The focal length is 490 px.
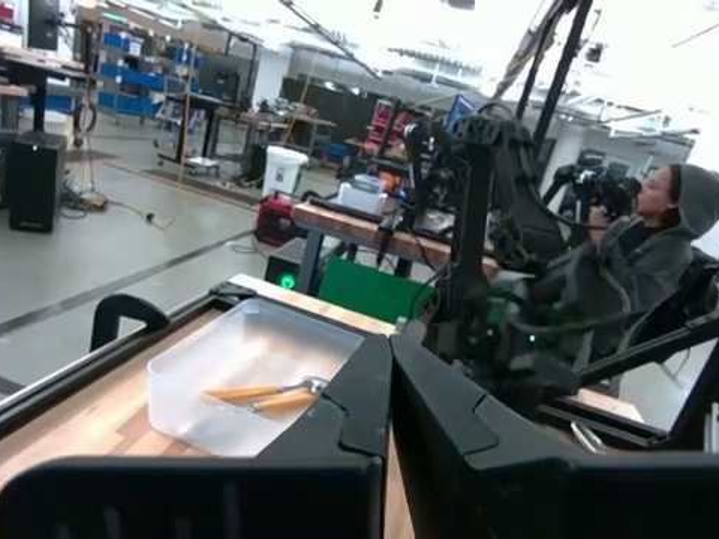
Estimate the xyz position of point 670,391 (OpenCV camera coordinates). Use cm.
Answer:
(201.0, 79.0, 315.9)

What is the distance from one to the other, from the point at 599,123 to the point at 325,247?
13.155 ft

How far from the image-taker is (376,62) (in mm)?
5062

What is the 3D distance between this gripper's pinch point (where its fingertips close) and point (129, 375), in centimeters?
53.9

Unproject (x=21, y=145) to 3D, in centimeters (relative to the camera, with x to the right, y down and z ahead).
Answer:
(-213.6, -78.1, 298.1)

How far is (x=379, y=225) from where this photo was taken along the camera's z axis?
180.6cm

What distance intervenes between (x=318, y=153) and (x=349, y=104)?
0.61 m

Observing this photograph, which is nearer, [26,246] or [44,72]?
[26,246]

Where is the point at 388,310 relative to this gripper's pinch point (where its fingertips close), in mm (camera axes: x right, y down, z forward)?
(93, 123, 1582)

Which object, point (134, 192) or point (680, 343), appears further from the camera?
point (134, 192)

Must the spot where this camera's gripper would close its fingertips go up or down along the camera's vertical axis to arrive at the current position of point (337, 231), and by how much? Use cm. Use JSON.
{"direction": "up", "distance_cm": 16.0}

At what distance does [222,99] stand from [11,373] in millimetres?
4118

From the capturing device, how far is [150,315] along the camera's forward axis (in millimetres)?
640

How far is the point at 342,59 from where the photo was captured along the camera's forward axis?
516.3 centimetres

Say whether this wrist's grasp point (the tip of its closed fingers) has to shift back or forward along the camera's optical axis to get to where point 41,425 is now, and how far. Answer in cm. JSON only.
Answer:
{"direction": "forward", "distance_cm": 33.9}

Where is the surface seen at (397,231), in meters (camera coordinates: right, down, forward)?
(0.141, -0.142, 1.820)

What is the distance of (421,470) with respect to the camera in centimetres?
7.8

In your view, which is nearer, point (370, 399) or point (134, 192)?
point (370, 399)

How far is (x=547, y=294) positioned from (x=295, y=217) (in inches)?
53.90

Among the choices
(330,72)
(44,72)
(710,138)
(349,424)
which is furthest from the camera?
(330,72)

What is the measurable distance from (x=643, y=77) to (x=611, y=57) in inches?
13.49

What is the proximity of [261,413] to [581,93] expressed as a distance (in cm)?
513.0

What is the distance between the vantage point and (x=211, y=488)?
3.5 centimetres

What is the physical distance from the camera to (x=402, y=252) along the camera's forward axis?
1755 millimetres

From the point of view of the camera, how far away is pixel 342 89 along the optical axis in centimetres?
512.8

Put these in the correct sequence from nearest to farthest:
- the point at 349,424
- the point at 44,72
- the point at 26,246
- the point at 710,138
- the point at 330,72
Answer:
1. the point at 349,424
2. the point at 26,246
3. the point at 44,72
4. the point at 710,138
5. the point at 330,72

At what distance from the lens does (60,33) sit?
381.8 cm
